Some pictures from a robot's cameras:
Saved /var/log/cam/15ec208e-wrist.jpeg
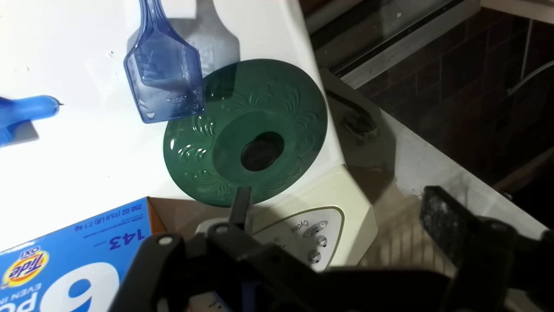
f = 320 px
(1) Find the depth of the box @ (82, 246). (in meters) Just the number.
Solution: 0.385
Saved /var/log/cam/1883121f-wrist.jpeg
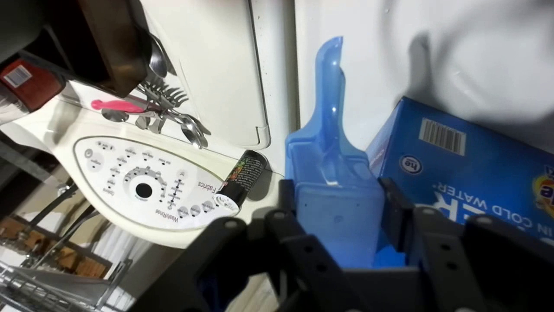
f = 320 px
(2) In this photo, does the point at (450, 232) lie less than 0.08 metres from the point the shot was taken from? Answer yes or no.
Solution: no
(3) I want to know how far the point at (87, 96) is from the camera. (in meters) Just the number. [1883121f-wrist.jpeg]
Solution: 0.580
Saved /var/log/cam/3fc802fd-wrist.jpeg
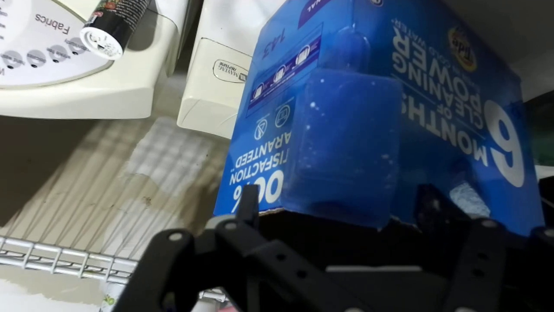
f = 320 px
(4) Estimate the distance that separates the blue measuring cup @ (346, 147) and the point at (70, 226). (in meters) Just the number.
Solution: 0.624
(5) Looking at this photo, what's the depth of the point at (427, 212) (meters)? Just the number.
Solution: 0.153
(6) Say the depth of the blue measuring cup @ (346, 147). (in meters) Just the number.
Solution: 0.150
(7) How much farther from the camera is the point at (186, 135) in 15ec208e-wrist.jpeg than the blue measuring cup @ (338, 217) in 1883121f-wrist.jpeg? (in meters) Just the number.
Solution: 0.250
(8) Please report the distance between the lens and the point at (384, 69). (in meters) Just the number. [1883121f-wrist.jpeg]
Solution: 0.292
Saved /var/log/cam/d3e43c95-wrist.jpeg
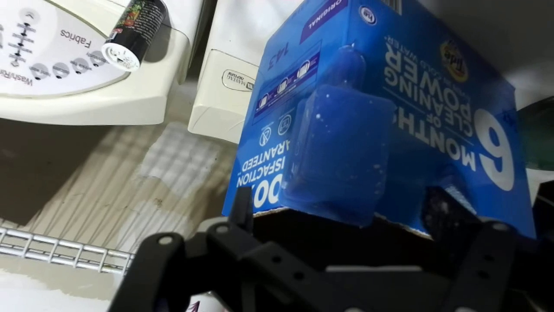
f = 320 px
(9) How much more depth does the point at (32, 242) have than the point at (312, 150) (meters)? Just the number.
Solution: 0.174
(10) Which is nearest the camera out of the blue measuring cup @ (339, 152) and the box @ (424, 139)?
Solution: blue measuring cup
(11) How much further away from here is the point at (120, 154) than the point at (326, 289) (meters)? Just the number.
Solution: 0.621
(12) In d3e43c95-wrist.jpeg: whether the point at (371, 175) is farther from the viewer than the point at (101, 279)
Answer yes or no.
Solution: no
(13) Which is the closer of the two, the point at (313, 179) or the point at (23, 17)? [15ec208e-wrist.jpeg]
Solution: point at (23, 17)
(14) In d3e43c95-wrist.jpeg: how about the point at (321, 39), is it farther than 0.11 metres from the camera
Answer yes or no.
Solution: yes
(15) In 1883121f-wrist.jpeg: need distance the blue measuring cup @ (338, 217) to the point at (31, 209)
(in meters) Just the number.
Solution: 1.160
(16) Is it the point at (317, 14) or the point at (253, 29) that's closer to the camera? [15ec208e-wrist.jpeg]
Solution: point at (253, 29)
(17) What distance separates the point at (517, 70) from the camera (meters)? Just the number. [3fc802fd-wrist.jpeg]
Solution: 0.381
